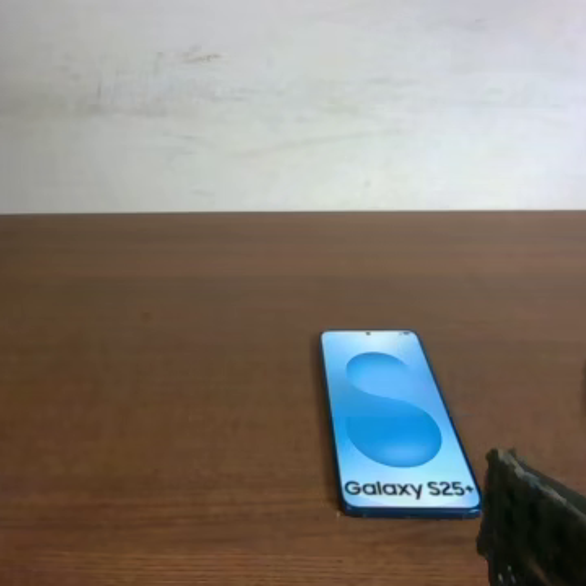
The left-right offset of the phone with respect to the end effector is 91 millimeters right.
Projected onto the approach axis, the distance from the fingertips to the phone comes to 157 millimeters.
